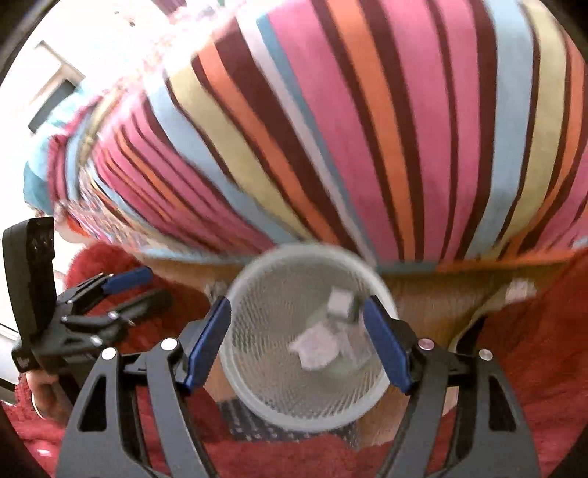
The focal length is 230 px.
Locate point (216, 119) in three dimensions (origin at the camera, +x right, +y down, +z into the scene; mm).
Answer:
(-65, -98, 154)

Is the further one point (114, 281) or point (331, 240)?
point (331, 240)

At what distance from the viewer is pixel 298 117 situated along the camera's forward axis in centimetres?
14.2

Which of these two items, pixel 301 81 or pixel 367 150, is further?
pixel 367 150

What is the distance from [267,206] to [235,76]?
142 mm

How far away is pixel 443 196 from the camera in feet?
0.549

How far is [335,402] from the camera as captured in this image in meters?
0.247

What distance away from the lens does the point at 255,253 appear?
0.397 m

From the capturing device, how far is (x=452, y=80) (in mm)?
84

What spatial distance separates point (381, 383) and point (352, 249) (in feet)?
0.572

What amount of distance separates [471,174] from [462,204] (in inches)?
1.56

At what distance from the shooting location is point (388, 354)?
0.255ft

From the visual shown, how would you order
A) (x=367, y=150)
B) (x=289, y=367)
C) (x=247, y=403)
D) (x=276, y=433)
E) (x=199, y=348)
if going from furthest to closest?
(x=289, y=367)
(x=247, y=403)
(x=276, y=433)
(x=367, y=150)
(x=199, y=348)

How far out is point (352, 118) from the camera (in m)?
0.132

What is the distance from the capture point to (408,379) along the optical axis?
0.192ft

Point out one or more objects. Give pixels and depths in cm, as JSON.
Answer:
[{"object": "wooden strip", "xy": [441, 294], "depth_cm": 38.4}]

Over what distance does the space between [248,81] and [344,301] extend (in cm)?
36.1

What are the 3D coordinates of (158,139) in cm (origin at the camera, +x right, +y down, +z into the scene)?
(-14.0, -10.3, 17.9)
